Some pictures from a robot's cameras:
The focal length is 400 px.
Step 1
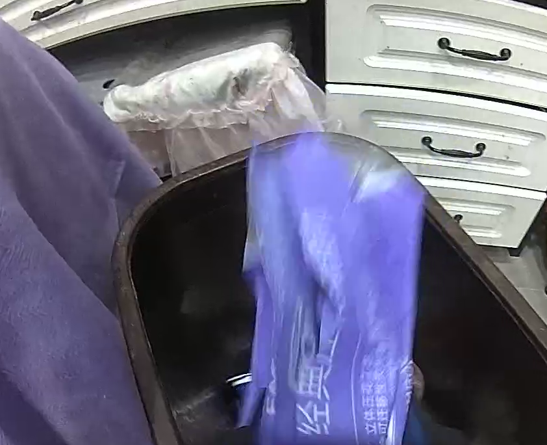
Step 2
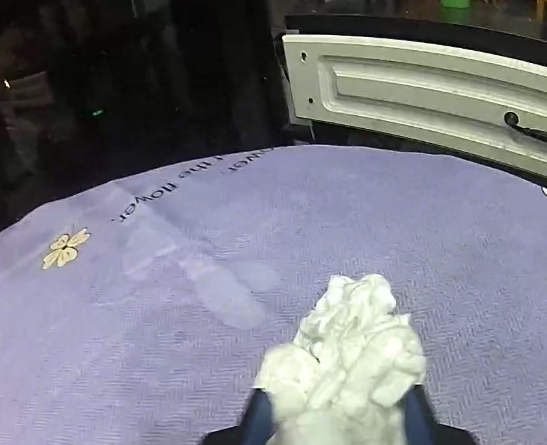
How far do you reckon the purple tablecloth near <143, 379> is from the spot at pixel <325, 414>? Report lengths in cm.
roughly 9.2 cm
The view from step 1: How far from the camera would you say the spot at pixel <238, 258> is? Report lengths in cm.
Roughly 35.0 cm from the viewpoint.
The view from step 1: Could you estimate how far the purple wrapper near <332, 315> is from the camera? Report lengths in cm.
Depth: 9.9 cm.
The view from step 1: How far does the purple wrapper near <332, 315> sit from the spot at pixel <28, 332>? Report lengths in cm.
approx 9.6 cm
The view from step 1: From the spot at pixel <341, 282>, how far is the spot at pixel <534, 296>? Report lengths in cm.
Somewhere around 86.5 cm.
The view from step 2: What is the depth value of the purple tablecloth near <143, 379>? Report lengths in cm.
Somewhere near 15.6 cm.
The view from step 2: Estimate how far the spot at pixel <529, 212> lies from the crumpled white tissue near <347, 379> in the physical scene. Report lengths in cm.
It's about 14.9 cm.
